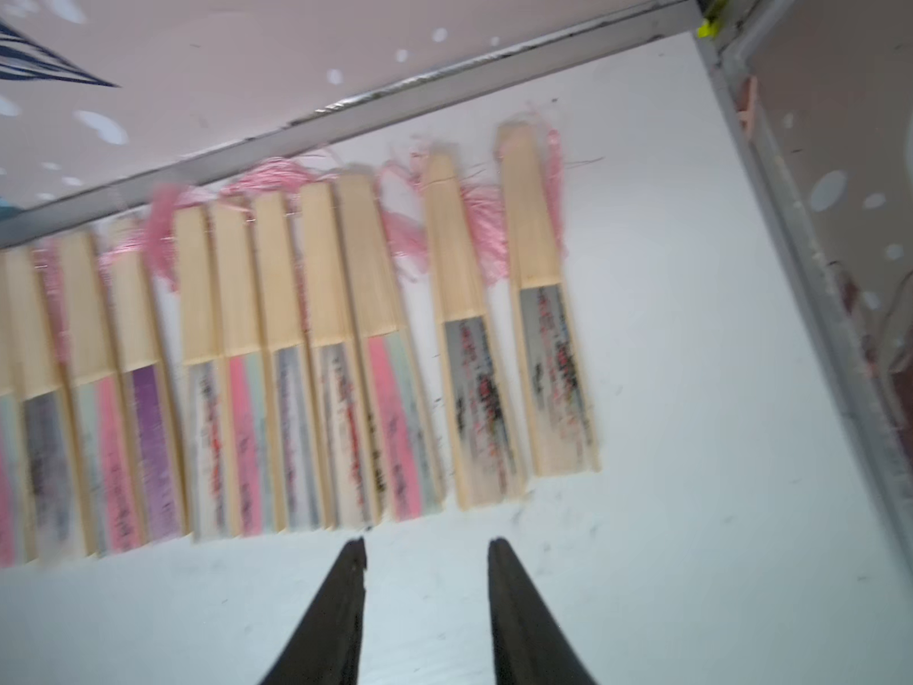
To center the gripper on the fans at (x=282, y=367), go left or right? -> left
Check whether the back rail at (x=413, y=86) sits less than 0.12 meters away from the jaw tips. Yes or no? -> No.
How far does the camera sit from the fans at (x=282, y=367) in meters? -> 0.247
